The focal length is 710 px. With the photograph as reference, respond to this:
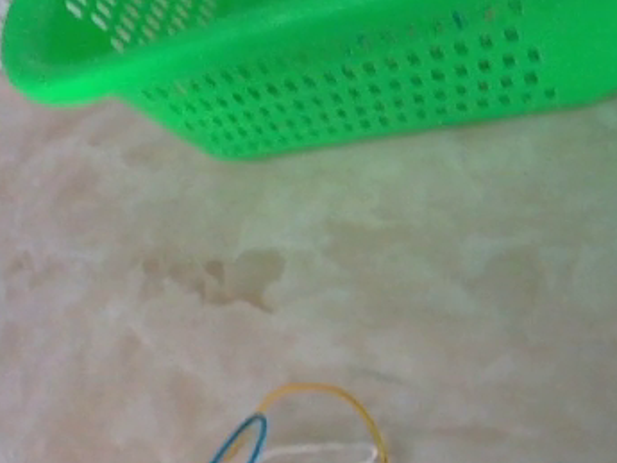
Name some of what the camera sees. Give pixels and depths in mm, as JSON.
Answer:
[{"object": "green basket", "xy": [410, 61], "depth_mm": 220}, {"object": "table", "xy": [535, 347], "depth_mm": 213}]

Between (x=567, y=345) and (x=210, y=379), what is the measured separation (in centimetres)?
12.8

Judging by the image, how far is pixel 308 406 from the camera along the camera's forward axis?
23.7 centimetres

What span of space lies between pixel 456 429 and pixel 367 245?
7.9 cm

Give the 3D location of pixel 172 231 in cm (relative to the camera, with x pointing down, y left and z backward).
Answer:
(0.0, 6.2, -31.7)

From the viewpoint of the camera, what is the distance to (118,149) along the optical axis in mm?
372

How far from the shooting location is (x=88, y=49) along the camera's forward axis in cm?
29.5

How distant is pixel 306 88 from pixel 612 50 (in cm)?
9.4

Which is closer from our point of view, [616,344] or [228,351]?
[616,344]

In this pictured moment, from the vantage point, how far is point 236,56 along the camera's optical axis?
0.206 meters

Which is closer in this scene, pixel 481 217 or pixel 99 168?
pixel 481 217

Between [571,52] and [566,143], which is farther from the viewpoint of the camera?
[566,143]

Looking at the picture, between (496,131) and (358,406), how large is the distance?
112 mm

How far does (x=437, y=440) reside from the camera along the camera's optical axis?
0.693ft

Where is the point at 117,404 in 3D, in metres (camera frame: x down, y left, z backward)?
(0.070, 0.078, -0.278)

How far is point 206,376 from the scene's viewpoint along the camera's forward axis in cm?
26.5

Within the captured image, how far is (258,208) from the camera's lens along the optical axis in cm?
30.0

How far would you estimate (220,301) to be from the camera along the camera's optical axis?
0.925 ft
